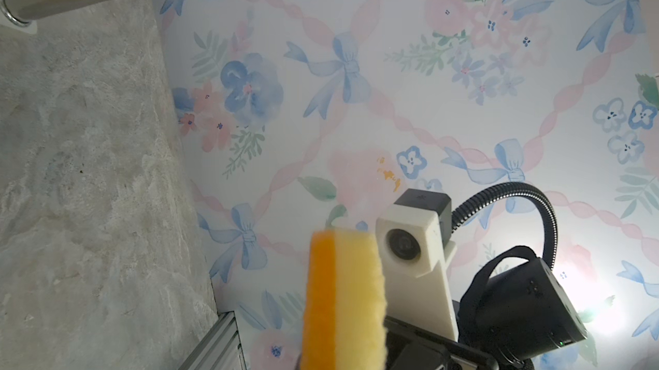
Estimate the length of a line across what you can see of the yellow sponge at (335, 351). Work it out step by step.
True size ≈ 2.0 cm
Edges: (302, 349), (385, 356)
Size in pixels = √((385 − 302)² + (356 − 349)²) = 83 px
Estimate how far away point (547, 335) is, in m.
0.23
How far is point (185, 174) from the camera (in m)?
0.70
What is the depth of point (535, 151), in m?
0.70
